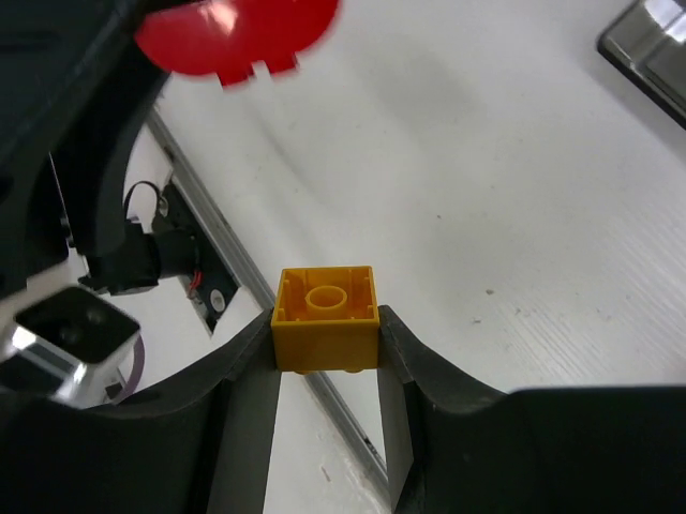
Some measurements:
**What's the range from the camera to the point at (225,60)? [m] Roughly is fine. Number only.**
0.12

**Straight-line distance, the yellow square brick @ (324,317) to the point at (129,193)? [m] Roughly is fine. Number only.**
0.65

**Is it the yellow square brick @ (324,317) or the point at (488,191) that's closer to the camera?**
yellow square brick @ (324,317)

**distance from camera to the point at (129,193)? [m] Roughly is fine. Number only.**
0.68

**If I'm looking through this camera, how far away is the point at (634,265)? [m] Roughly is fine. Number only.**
0.26

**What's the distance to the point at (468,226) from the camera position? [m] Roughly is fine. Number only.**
0.32

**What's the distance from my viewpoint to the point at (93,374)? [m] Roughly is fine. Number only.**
0.18

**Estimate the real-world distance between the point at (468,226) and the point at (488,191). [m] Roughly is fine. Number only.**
0.03

